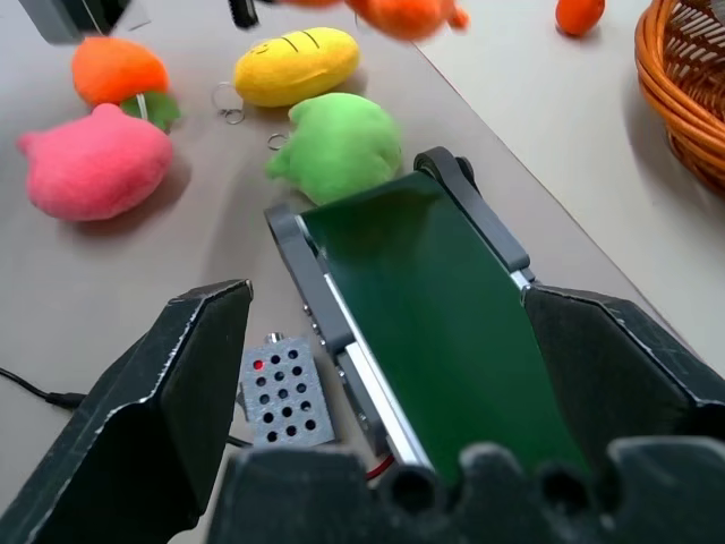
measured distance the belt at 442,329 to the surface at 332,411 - 8 centimeters
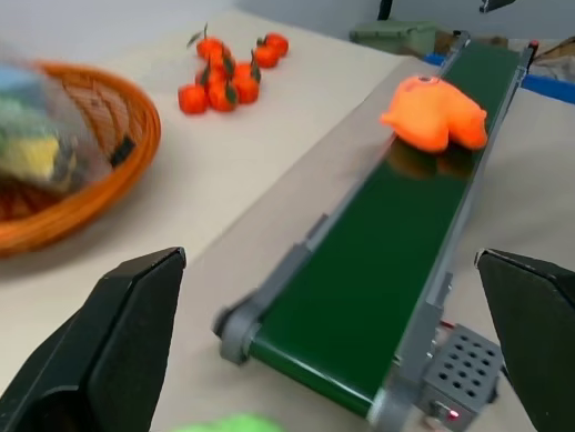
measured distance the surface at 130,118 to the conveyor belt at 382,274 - 30 centimeters
